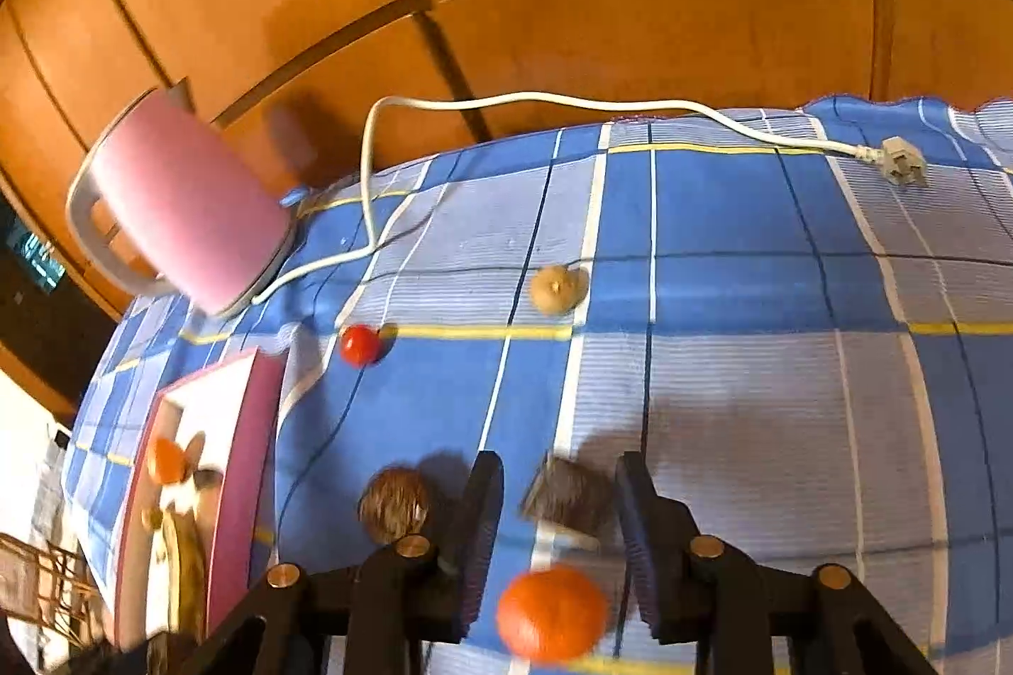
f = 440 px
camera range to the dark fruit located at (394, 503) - 17.2 cm
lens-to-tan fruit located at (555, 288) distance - 22.3 cm
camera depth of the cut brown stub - 14.7 cm
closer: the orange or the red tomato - the orange
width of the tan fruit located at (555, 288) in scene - 3.2 cm
